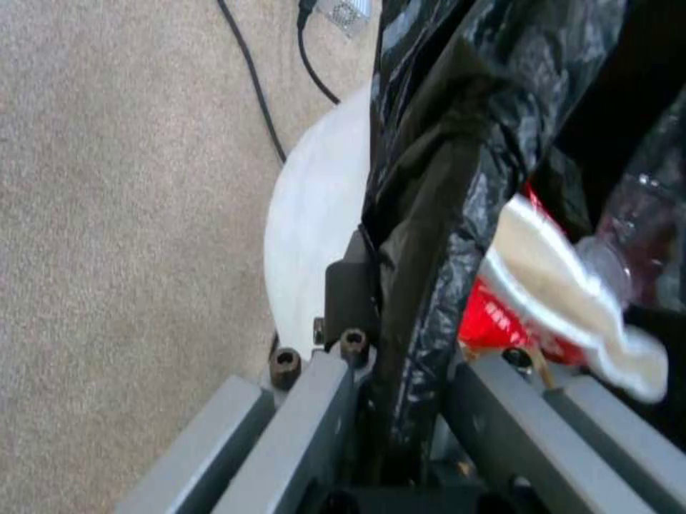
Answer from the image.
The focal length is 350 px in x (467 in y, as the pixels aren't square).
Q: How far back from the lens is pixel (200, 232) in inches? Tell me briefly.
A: 15.9 in from the camera.
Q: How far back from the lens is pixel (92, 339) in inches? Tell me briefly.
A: 13.1 in from the camera.
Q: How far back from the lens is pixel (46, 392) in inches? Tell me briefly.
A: 12.2 in from the camera.
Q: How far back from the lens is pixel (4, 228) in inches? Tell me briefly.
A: 11.7 in from the camera.
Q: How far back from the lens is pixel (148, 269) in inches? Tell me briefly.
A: 14.4 in from the camera.
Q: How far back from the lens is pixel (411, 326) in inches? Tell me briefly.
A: 3.0 in from the camera.
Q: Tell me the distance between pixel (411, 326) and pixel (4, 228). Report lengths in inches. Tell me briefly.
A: 14.9 in
